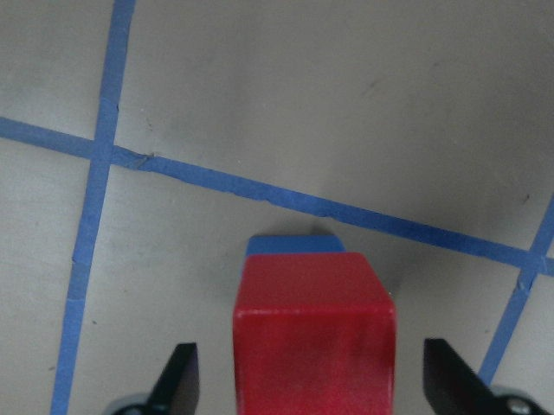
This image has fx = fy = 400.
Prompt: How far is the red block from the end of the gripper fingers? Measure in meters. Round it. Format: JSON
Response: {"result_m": 0.04}

